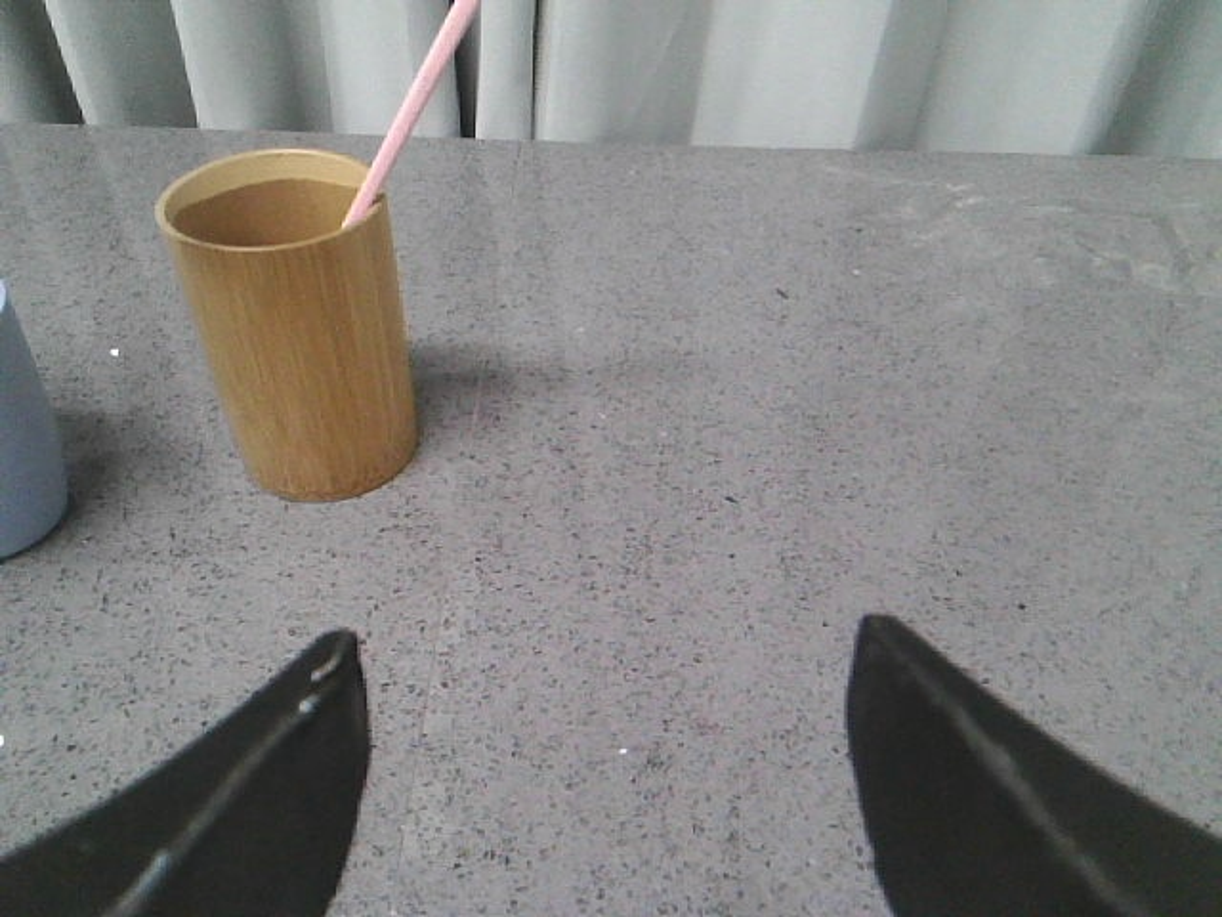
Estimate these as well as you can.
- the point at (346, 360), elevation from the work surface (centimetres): 7.5
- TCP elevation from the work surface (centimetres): 20.2
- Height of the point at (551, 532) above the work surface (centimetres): 0.0
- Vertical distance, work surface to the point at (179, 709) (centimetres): 0.0
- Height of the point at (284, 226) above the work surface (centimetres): 9.8
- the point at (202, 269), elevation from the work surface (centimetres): 11.8
